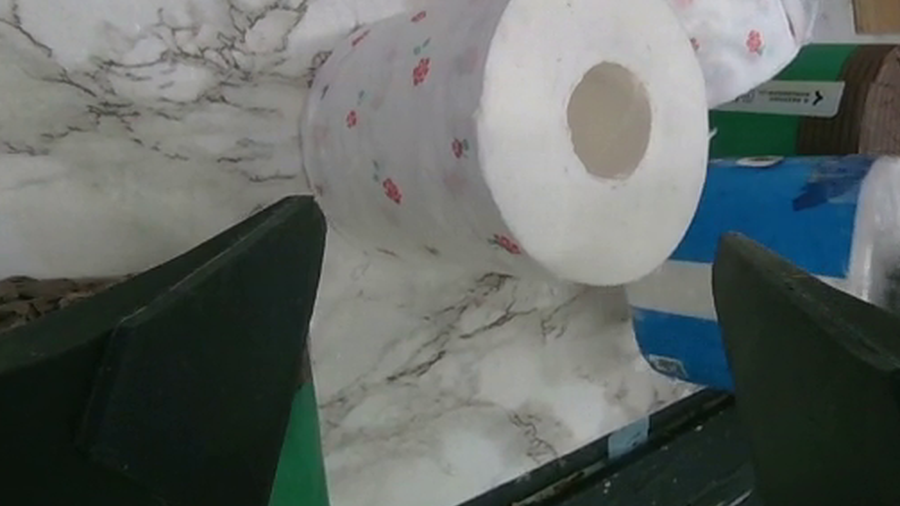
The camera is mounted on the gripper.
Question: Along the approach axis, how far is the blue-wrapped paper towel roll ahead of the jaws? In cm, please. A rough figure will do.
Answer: around 7 cm

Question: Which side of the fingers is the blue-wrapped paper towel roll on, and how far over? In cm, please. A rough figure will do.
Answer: right: 12 cm

